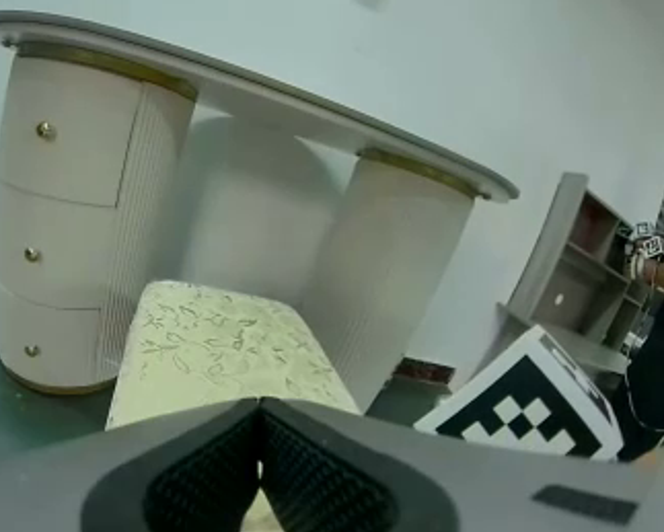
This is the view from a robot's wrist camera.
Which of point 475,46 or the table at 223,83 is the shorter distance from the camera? The table at 223,83
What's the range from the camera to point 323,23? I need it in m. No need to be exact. ~0.82 metres
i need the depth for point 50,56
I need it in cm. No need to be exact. ~29 centimetres
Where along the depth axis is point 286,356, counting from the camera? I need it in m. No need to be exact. ~0.37 metres
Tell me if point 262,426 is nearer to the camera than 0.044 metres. No
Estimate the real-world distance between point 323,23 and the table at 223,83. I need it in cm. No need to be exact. ~65 centimetres
